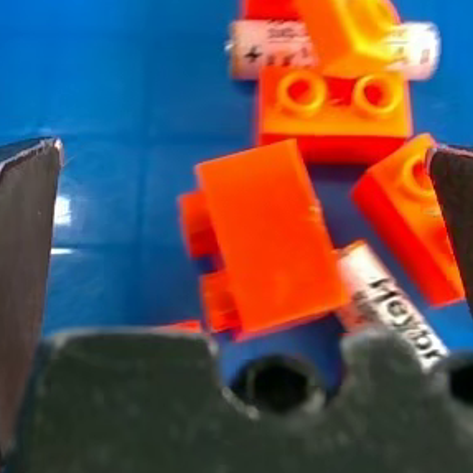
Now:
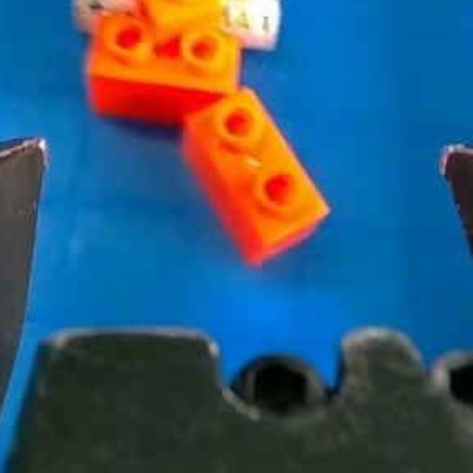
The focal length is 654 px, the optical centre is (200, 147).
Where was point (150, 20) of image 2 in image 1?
[319, 69]
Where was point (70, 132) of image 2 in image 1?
hidden
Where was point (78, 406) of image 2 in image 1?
on the gripper
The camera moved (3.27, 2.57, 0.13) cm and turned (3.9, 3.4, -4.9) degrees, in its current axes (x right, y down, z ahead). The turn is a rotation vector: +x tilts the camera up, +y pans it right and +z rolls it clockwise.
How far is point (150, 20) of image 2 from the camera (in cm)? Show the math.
In image 1: (319, 69)
Lens distortion: small
Without the rotation = (319, 69) rotated by (-3.9, -3.4, 4.9) degrees = (283, 123)
Disparity in x = 283 - 150 = 133 px
Pixels from centre = 283 - 200 = 83 px
Depth = (focal length · move right - pixels from centre · move ahead) / disparity = (654 · 3.27 - 83 · 0.13) / 133 = (2138.58 - 10.79) / 133 = 2127.79 / 133 = 16.0 cm
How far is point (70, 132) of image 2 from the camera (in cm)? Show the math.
In image 1: hidden, so can't triangulate
Depth by eye ≈ 17.2 cm
